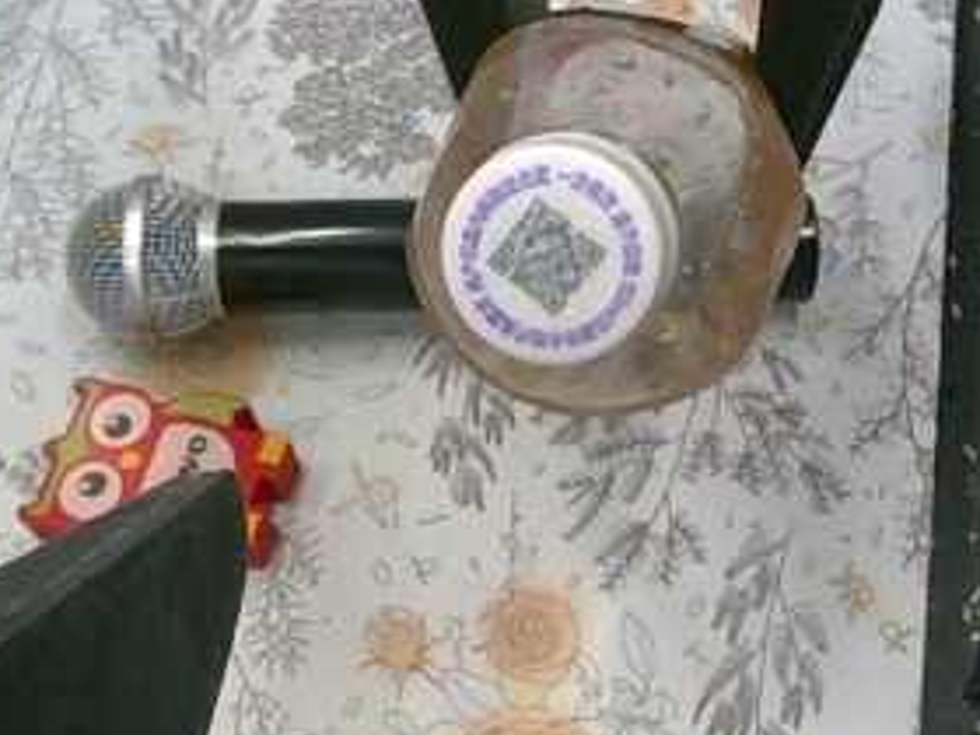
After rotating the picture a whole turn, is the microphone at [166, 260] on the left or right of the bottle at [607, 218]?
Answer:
Left
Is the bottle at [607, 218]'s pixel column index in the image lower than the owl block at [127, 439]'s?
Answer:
No
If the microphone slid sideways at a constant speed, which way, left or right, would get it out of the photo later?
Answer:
Right
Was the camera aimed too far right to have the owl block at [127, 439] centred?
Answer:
Yes
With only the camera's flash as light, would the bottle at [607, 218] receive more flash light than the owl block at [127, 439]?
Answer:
Yes
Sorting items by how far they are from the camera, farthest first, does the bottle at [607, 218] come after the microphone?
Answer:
Yes
